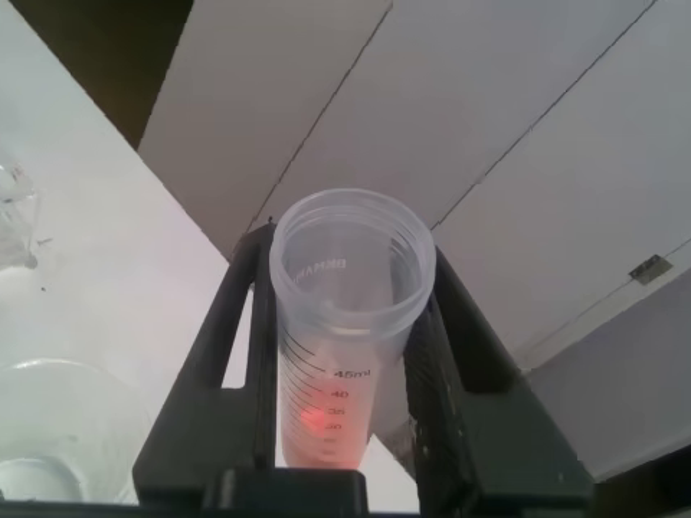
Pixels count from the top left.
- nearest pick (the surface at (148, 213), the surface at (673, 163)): The surface at (148, 213)
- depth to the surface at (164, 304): 381 mm
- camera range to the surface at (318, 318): 94 mm
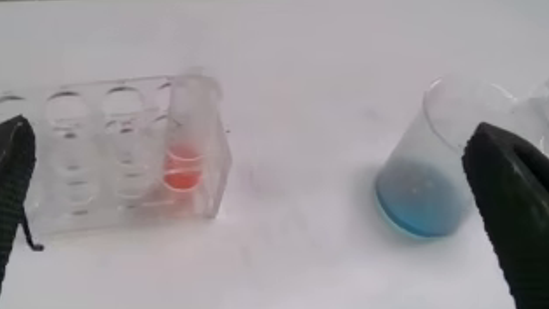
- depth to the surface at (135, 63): 478 mm
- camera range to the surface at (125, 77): 467 mm
